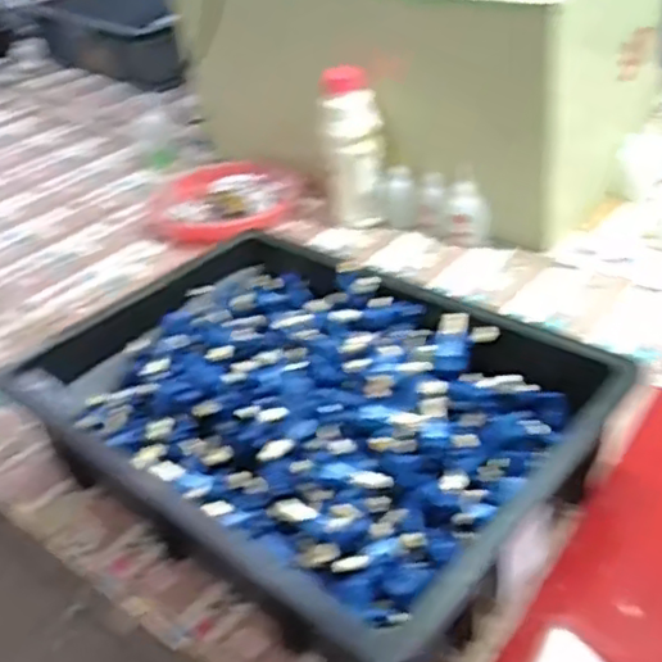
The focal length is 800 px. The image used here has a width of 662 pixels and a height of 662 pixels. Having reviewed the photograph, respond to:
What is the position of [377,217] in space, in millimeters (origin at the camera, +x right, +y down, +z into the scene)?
(58, -141, 985)

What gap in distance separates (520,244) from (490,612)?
0.491m

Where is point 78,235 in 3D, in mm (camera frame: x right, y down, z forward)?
(-340, -130, 1098)

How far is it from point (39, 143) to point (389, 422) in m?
1.021

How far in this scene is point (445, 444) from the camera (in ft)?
1.908

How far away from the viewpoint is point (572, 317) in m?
0.792

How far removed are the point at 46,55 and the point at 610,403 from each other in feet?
4.932

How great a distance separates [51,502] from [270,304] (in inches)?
10.14

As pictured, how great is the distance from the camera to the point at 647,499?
0.587 meters

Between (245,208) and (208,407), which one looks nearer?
(208,407)

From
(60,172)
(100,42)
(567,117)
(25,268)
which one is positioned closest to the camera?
(567,117)

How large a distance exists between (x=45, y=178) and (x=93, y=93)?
0.358 m

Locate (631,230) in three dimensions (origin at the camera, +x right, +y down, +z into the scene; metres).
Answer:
(0.345, -0.115, 0.897)

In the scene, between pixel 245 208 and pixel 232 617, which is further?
pixel 245 208

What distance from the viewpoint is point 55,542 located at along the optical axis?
2.143 feet

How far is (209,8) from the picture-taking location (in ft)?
3.214

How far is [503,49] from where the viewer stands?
0.843 meters

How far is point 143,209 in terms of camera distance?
1.134 meters

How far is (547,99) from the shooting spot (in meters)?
0.810

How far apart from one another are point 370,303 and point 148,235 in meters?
0.471

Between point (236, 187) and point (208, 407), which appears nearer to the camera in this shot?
point (208, 407)

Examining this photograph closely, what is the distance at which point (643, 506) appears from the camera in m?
0.583

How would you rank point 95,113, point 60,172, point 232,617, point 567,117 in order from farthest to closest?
point 95,113, point 60,172, point 567,117, point 232,617
